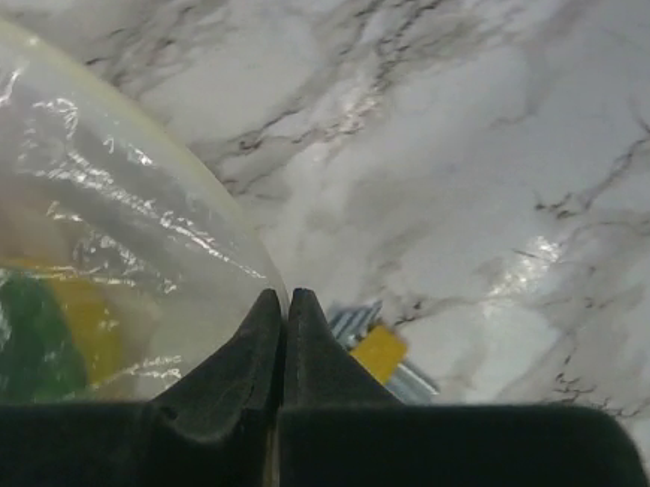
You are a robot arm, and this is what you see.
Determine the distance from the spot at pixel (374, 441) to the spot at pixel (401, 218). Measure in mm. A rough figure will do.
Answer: About 222 mm.
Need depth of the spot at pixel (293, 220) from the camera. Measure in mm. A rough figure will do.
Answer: About 256 mm.
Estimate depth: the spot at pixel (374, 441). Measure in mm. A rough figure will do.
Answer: About 33 mm.
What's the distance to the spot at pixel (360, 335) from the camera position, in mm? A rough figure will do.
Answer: About 255 mm.
